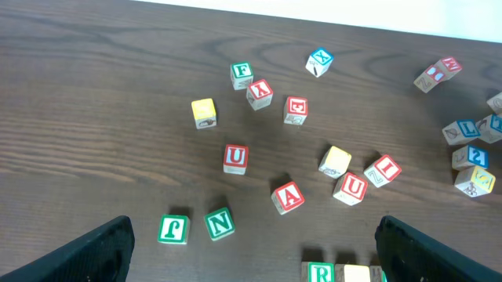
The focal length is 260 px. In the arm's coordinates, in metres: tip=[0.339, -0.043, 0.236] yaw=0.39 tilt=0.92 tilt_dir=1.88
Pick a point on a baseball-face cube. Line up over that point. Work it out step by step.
Baseball-face cube: at (236, 152)
Where the gripper would land: (229, 256)
Error right in the picture ~ 0.002 m
Error up in the picture ~ 0.124 m
Picture right, in the arm's axes = (cos(yaw), sin(yaw)) = (cos(0.39), sin(0.39)) = (0.925, 0.380)
Picture up, in the arm's axes = (-sin(yaw), cos(yaw)) = (-0.380, 0.925)
Move = error right * picture right + error up * picture up = 0.002 * (0.925, 0.380) + 0.124 * (-0.380, 0.925) = (-0.045, 0.115) m
Goal = tip + move = (0.339, -0.043) + (-0.045, 0.115) = (0.294, 0.072) m
Length of the move = sqrt((-0.045)**2 + 0.115**2) = 0.123 m
Lined up before the move (within 0.02 m)? 0.123 >= 0.02, so no
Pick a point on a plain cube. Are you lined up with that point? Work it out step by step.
Plain cube: at (335, 161)
Where the gripper would land: (229, 256)
Error right in the picture ~ 0.136 m
Error up in the picture ~ 0.118 m
Picture right, in the arm's axes = (cos(yaw), sin(yaw)) = (cos(0.39), sin(0.39)) = (0.925, 0.380)
Picture up, in the arm's axes = (-sin(yaw), cos(yaw)) = (-0.380, 0.925)
Move = error right * picture right + error up * picture up = 0.136 * (0.925, 0.380) + 0.118 * (-0.380, 0.925) = (0.081, 0.161) m
Goal = tip + move = (0.339, -0.043) + (0.081, 0.161) = (0.420, 0.118) m
Length of the move = sqrt(0.081**2 + 0.161**2) = 0.180 m
Lined up (within 0.02 m)? 0.180 >= 0.02, so no
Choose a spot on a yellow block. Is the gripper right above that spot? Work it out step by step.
Yellow block: at (202, 106)
Where the gripper would land: (229, 256)
Error right in the picture ~ -0.049 m
Error up in the picture ~ 0.192 m
Picture right, in the arm's axes = (cos(yaw), sin(yaw)) = (cos(0.39), sin(0.39)) = (0.925, 0.380)
Picture up, in the arm's axes = (-sin(yaw), cos(yaw)) = (-0.380, 0.925)
Move = error right * picture right + error up * picture up = -0.049 * (0.925, 0.380) + 0.192 * (-0.380, 0.925) = (-0.118, 0.159) m
Goal = tip + move = (0.339, -0.043) + (-0.118, 0.159) = (0.221, 0.116) m
Length of the move = sqrt((-0.118)**2 + 0.159**2) = 0.198 m
Lined up (within 0.02 m)? 0.198 >= 0.02, so no
